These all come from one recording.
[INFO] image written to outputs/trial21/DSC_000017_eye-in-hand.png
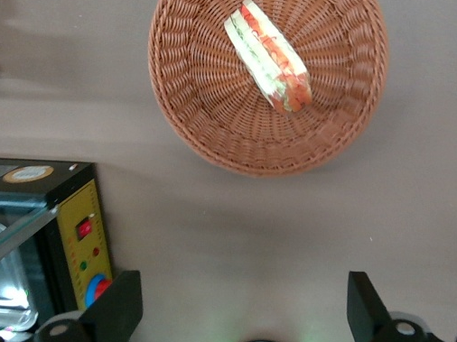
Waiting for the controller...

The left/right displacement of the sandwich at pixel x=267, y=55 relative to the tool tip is 7 mm right.
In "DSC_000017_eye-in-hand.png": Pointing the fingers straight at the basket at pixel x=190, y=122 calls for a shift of 99 mm left and 55 mm up.
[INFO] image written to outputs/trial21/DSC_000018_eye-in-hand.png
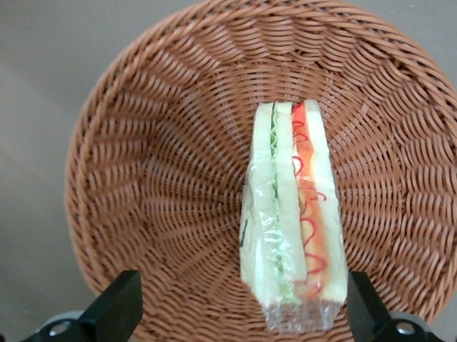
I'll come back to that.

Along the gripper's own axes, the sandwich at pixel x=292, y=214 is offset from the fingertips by 23 mm right, 17 mm up and 43 mm forward.
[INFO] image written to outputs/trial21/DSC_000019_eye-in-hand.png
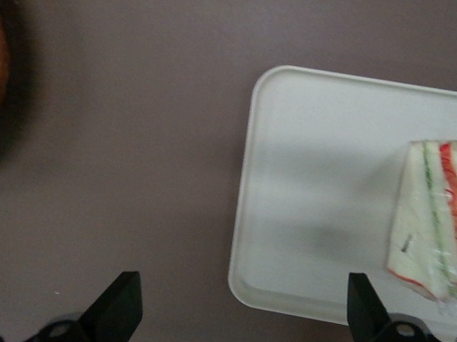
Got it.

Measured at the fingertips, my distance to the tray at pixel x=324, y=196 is 216 mm.
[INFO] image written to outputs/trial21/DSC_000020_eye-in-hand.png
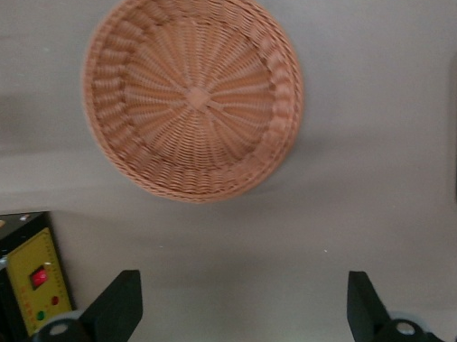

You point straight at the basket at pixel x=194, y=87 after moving 100 mm left and 104 mm up.
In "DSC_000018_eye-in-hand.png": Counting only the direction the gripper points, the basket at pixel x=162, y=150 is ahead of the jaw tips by 131 mm.
